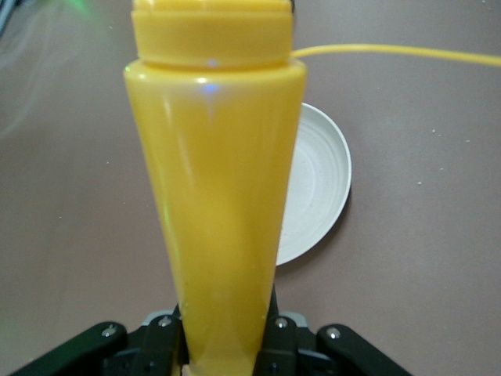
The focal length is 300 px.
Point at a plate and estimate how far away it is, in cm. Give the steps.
Pixel: (321, 171)
Opposite edges: (309, 249), (330, 118)
Apparent size = √((330 - 309)² + (249 - 118)²) = 133 px
True size ≈ 13.7 cm
Depth = focal length × true size / apparent size = 300 × 13.7 / 133 = 30.9 cm
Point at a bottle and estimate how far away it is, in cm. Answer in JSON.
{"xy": [214, 82], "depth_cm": 6.1}
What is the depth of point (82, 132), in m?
0.52
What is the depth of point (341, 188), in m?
0.29
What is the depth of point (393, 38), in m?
0.35
